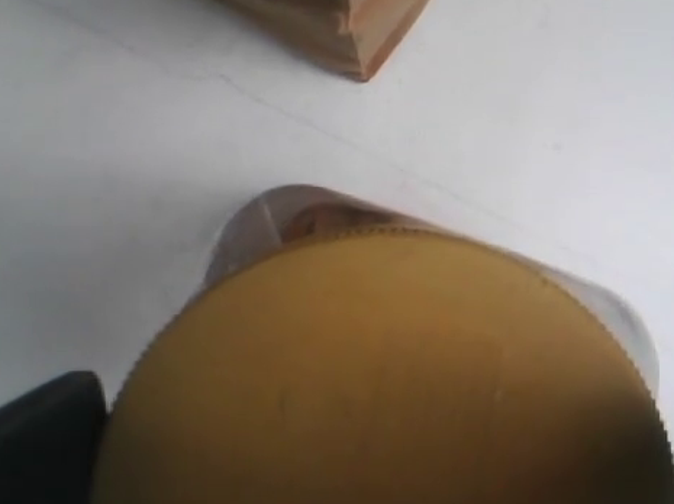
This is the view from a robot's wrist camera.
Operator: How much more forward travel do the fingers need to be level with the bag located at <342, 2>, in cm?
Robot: Approximately 7.8 cm.
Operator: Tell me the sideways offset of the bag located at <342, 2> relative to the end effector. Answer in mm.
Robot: Left 12 mm.
